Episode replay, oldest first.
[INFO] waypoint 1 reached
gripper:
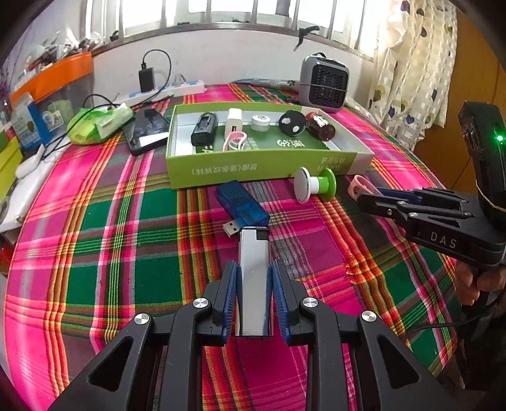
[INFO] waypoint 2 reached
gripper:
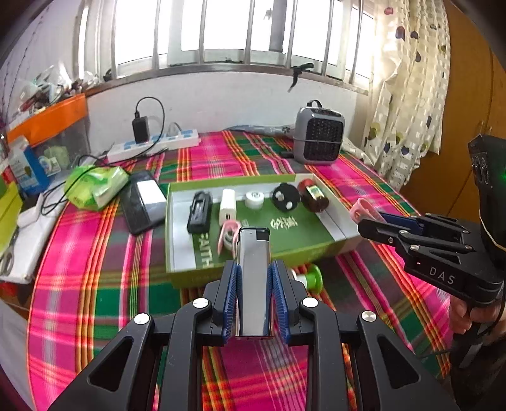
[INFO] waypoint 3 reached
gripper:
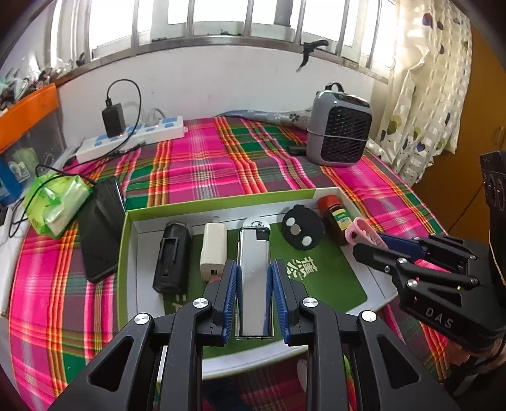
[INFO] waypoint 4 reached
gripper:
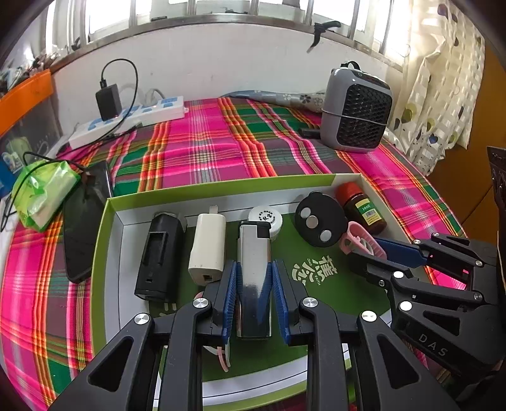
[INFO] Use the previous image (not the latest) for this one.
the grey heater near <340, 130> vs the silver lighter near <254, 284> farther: The grey heater
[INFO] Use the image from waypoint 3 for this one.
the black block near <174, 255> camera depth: 14.6 centimetres
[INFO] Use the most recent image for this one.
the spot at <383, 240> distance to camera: 13.3 centimetres
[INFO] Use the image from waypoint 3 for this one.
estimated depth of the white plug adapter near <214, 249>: 14.6 centimetres
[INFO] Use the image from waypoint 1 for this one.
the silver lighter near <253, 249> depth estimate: 12.7 centimetres
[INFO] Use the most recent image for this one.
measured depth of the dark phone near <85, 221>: 14.7 centimetres
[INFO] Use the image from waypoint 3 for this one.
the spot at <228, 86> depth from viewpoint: 41.3 centimetres
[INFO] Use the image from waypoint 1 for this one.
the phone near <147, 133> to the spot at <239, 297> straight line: 26.9 centimetres
